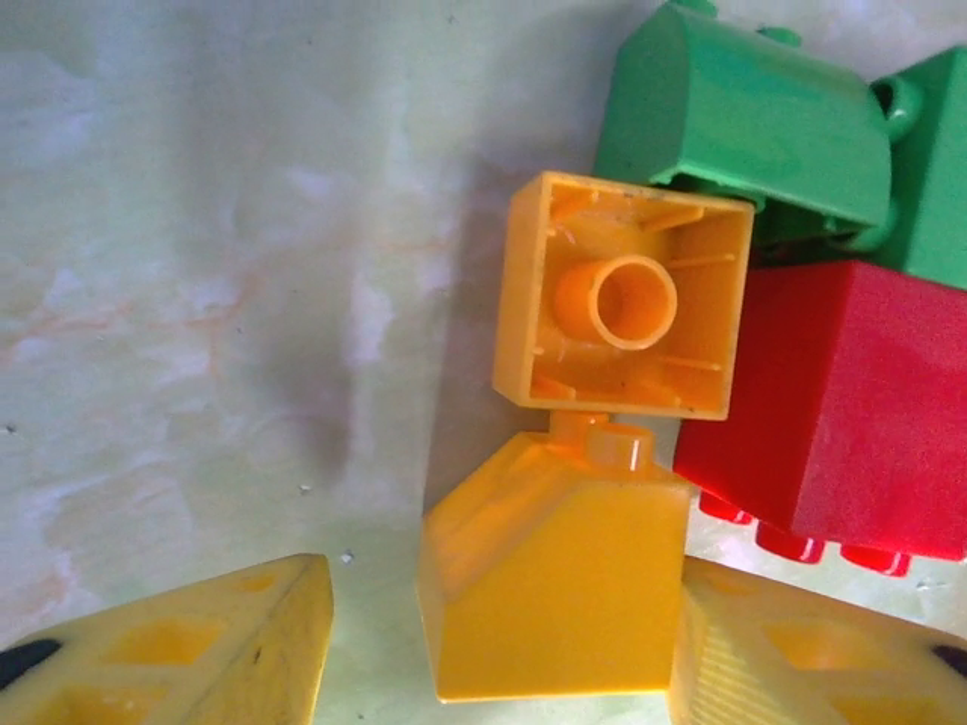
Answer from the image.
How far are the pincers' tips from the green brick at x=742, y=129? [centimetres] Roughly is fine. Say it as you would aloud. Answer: seven centimetres
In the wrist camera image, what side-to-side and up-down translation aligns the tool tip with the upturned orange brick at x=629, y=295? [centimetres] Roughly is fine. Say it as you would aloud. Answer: two centimetres to the right, then four centimetres up
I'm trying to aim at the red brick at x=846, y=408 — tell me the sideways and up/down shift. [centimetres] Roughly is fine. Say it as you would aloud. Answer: five centimetres to the right, then three centimetres up
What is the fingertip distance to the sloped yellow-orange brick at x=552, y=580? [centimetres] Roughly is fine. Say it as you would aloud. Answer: two centimetres
